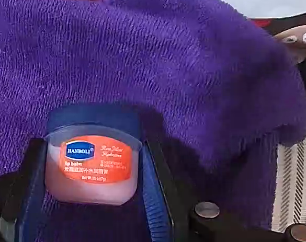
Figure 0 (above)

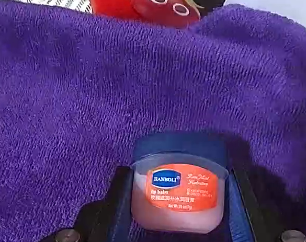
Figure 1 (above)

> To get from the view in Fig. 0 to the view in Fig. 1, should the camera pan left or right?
left
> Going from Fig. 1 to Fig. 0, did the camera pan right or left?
right
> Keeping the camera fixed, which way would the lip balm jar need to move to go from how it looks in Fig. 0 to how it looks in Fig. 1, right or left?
right
